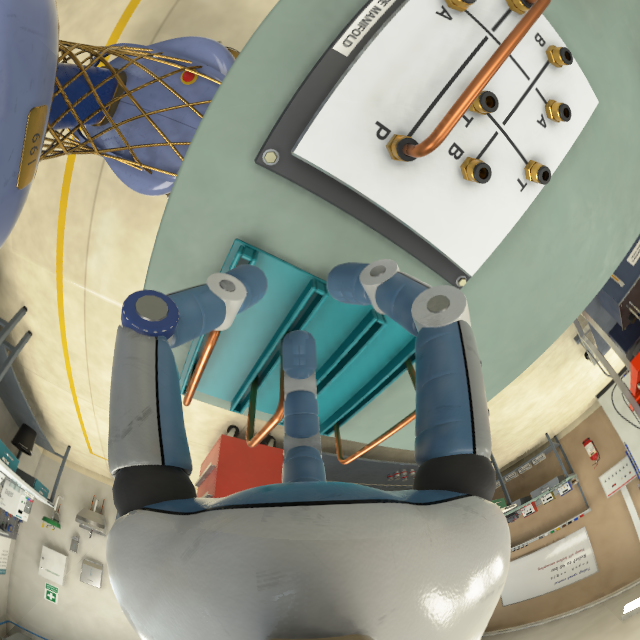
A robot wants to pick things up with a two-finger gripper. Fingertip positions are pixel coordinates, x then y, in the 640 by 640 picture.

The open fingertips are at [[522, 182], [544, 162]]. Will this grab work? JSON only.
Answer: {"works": true}

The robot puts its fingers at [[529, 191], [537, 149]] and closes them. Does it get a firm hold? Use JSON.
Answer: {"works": true}

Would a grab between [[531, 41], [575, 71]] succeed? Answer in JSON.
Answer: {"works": true}

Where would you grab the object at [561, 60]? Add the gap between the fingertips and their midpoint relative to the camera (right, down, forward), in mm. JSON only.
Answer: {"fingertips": [[547, 34], [561, 78]], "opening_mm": 41, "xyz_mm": [191, -214, 93]}

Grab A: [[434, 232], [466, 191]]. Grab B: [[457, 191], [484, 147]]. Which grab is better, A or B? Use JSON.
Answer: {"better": "B", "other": "misses"}

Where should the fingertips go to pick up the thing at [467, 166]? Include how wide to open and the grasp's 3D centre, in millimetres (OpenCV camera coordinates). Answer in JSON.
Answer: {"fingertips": [[465, 194], [477, 145]], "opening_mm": 40, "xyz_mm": [112, -111, 166]}

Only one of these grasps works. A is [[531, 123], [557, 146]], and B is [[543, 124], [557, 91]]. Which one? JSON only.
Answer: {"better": "B", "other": "misses"}

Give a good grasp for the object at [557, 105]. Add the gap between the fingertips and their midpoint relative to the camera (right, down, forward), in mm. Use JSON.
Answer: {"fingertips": [[551, 87], [555, 133]], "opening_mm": 42, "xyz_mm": [193, -173, 126]}

